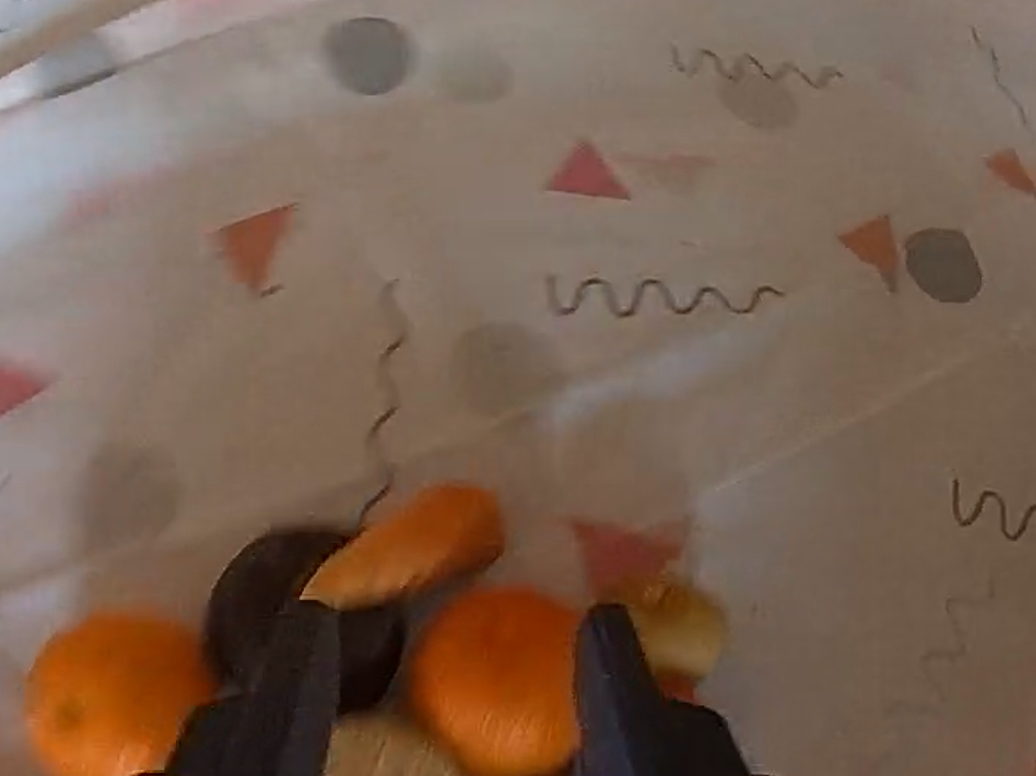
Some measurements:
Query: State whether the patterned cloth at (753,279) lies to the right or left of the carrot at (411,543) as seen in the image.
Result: Right.
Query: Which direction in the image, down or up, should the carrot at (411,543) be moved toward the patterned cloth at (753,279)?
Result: Up.
